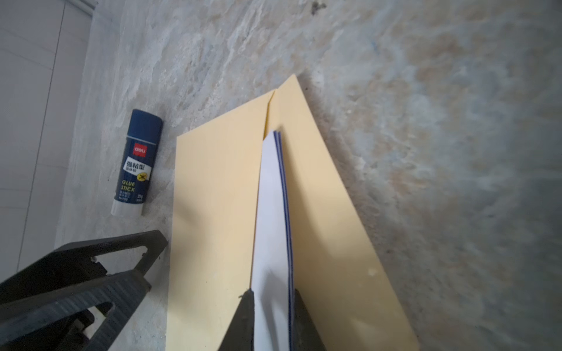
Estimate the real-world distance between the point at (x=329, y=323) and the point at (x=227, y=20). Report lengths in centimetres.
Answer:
around 20.2 cm
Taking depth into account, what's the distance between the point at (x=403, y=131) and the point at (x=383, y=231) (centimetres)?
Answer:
around 3.9 cm
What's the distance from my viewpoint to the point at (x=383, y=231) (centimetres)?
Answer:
around 8.0 cm
